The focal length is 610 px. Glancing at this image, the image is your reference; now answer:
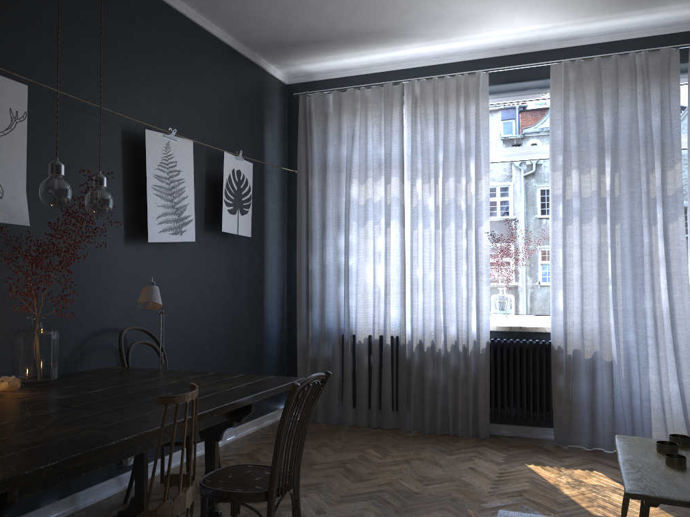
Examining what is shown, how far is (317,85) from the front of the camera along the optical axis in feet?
17.6

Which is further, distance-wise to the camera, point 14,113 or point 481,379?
point 481,379

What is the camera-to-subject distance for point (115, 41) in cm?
345

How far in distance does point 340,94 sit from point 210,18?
1284mm

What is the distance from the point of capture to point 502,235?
4494 mm

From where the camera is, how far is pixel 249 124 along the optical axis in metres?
4.84

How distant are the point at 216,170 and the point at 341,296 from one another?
4.79 ft

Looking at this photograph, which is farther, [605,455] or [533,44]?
[533,44]

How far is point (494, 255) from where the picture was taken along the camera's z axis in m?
4.62

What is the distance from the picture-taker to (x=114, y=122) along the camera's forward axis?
3.43 meters

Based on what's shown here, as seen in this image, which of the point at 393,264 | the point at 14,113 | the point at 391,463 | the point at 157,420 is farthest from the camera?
the point at 393,264

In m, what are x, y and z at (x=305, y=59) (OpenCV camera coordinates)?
(-0.33, -1.63, 5.00)

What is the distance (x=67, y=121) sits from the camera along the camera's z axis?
3114 mm

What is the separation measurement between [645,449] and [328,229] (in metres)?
3.27

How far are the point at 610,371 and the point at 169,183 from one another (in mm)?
3198

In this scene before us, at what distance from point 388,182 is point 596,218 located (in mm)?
1575

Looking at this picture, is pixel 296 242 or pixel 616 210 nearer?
pixel 616 210

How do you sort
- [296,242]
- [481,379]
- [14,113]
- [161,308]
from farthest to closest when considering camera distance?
[296,242] > [481,379] > [161,308] > [14,113]

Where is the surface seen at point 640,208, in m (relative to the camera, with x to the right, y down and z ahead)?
(2.02, -0.34, 4.17)

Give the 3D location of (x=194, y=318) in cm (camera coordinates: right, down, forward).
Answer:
(-102, 41, 410)

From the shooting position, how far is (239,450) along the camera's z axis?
4210 millimetres

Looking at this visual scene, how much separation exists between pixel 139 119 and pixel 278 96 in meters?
1.90

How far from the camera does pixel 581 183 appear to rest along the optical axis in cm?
433
